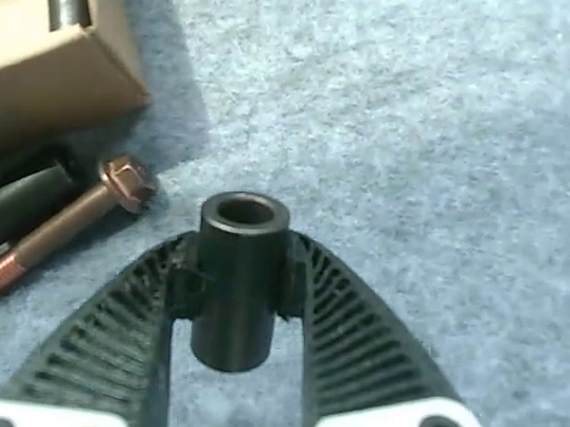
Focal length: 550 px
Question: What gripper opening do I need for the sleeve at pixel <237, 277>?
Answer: 16 millimetres

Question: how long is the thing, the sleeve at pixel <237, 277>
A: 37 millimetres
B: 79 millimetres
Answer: A

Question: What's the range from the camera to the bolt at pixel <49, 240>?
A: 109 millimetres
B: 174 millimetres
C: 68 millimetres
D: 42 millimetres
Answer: B

